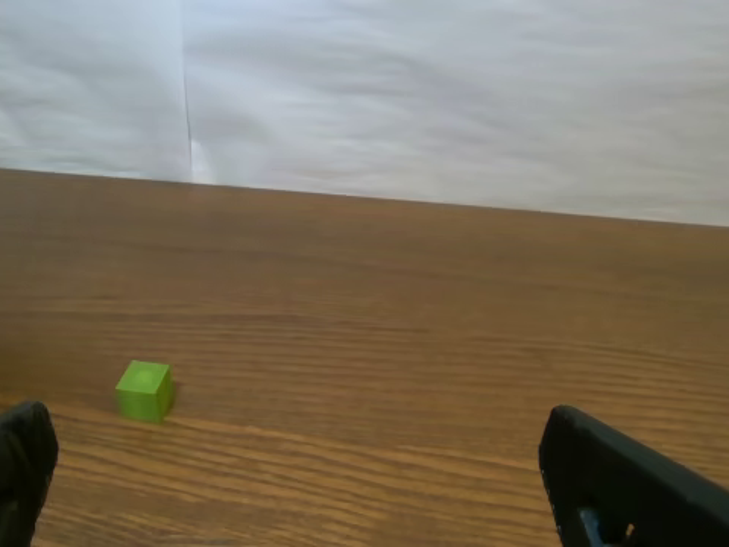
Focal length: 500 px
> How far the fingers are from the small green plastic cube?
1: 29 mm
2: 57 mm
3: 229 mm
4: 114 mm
3
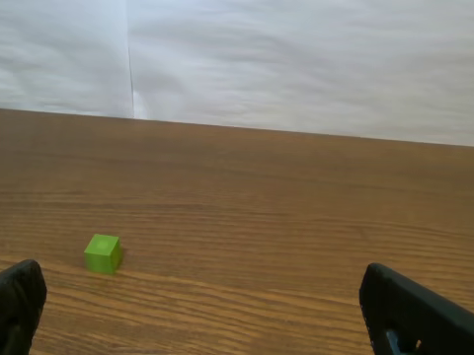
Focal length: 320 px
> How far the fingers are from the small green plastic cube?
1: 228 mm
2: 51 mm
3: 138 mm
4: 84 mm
1
